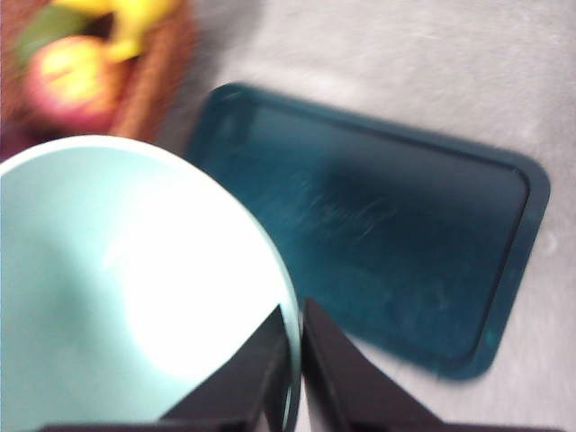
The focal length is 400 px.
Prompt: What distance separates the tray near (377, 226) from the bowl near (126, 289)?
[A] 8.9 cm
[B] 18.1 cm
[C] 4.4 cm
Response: [B] 18.1 cm

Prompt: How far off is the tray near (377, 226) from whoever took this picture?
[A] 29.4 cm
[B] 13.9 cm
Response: [A] 29.4 cm

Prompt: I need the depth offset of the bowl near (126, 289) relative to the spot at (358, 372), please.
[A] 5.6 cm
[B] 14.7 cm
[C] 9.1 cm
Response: [C] 9.1 cm

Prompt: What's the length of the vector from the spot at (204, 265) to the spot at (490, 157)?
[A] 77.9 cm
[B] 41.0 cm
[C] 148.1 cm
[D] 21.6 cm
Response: [D] 21.6 cm

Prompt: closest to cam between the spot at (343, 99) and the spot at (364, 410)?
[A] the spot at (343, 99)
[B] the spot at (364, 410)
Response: [B] the spot at (364, 410)

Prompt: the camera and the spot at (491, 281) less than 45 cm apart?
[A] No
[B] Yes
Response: [B] Yes

